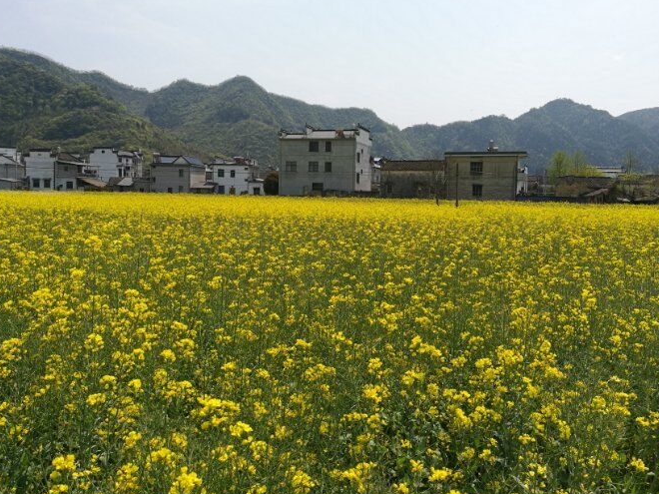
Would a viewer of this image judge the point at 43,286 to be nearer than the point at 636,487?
No

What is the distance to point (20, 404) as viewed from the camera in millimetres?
4115

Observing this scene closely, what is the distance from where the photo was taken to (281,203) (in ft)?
101

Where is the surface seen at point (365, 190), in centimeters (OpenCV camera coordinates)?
(499, -774, 6667)

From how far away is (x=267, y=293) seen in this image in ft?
26.2

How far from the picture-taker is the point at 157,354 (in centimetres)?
538

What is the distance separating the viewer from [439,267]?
10.2 metres

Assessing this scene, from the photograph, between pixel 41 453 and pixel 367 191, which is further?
pixel 367 191

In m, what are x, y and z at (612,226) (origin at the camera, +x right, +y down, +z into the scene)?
(11.10, -0.82, 18.83)

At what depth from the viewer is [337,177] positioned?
61.5 meters

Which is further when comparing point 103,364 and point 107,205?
point 107,205

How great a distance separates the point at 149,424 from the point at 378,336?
10.2 feet

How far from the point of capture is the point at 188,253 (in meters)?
11.5

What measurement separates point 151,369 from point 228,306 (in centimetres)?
206

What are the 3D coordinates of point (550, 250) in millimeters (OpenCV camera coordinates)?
(5844, 103, 12790)

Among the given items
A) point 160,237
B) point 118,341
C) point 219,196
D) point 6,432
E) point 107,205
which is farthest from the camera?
point 219,196

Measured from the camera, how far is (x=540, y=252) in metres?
12.4

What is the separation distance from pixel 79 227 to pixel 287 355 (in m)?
12.5

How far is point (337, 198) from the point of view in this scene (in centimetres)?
4670

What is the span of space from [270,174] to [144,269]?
193ft

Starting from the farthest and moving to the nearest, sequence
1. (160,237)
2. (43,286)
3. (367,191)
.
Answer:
(367,191) → (160,237) → (43,286)

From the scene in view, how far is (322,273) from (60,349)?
17.8ft

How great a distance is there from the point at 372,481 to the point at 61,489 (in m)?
1.79
